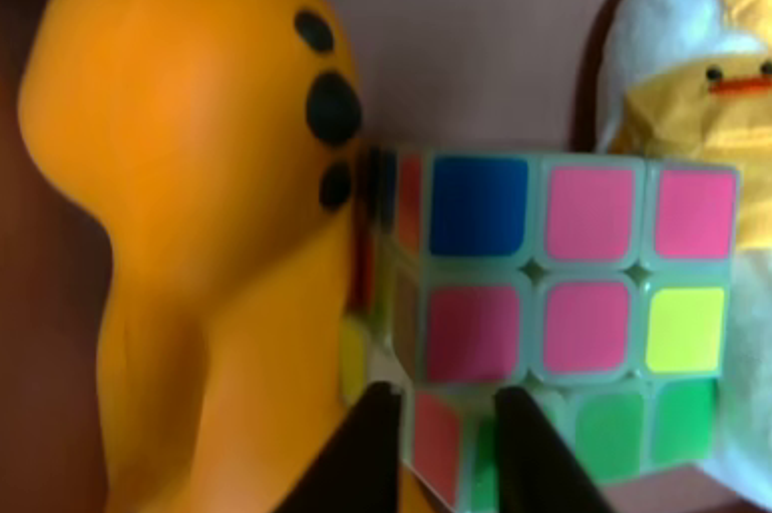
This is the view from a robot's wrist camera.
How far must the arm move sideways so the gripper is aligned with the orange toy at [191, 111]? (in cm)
left 4 centimetres
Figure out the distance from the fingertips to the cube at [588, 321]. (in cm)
about 3 centimetres
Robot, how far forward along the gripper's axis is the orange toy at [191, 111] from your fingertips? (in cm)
about 3 centimetres
